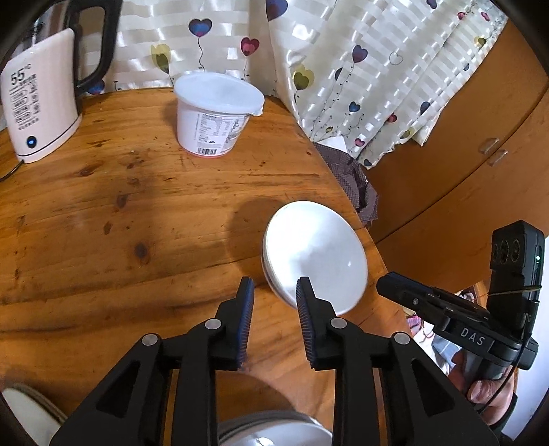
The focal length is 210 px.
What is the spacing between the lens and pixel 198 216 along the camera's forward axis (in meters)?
0.22

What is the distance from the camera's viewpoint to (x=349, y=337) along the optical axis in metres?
0.07

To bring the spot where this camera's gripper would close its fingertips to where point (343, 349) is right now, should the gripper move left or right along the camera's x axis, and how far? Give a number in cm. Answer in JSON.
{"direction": "right", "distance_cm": 2.5}

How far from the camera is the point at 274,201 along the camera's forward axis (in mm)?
278

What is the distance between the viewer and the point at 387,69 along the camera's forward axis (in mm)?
469

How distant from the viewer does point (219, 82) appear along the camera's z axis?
0.23 m

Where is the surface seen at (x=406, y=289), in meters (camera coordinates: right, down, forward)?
(0.109, 0.049, 0.143)

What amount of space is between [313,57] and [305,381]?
61.3 centimetres

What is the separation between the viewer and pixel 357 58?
45.1 cm

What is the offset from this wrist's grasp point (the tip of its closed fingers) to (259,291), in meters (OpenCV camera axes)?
(-0.014, 0.028, 0.079)

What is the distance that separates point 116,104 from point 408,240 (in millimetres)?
1102

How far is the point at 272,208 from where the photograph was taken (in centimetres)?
27.1

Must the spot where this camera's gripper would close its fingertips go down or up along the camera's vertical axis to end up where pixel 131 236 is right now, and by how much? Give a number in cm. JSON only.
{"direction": "up", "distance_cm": 2.8}

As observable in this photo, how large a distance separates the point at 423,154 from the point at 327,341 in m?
0.93

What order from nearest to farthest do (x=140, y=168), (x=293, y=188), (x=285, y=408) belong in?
(x=285, y=408)
(x=140, y=168)
(x=293, y=188)

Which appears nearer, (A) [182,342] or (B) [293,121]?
(A) [182,342]

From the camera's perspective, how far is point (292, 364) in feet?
0.60

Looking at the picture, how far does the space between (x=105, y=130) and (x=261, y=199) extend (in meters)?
0.27

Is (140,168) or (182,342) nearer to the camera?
(182,342)

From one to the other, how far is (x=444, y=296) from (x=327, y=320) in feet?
0.55

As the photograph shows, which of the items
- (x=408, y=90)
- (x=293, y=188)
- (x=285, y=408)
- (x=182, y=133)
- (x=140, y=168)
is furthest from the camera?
(x=408, y=90)

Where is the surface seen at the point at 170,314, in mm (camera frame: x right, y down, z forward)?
(-93, 76, 163)

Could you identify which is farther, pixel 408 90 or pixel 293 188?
pixel 408 90

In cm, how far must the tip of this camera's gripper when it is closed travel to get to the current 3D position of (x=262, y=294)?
8.6

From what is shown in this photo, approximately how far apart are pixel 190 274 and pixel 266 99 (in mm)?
437

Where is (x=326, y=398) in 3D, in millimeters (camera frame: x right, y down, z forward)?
(59, 187, 173)

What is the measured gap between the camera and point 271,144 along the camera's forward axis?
0.34m
